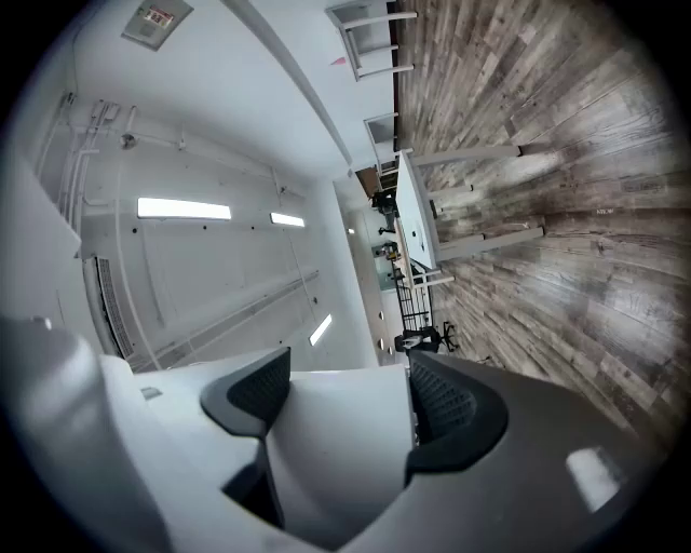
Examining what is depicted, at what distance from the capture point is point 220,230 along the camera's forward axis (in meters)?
2.161

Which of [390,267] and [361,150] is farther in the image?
[390,267]

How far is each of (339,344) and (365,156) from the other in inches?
233.63

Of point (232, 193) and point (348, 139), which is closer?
point (232, 193)

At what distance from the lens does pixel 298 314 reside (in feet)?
12.743

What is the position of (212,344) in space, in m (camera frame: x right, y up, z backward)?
(-1.890, -0.988, -1.772)

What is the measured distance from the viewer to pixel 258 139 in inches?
85.39

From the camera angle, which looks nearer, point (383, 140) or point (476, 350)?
point (476, 350)

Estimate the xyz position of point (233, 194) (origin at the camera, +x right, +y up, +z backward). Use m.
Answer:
(-2.012, 1.374, -2.363)

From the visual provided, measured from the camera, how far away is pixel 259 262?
115.78 inches

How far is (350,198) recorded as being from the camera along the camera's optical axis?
6.081 meters

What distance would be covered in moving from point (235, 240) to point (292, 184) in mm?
2464

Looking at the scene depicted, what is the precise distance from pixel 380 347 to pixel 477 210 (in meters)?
5.924

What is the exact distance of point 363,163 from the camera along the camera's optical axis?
3.998 m

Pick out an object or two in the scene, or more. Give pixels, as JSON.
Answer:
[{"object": "sign", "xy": [158, 17]}]

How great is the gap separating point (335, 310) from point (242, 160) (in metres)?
4.663

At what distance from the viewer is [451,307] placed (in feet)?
8.183

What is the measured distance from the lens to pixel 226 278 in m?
2.188
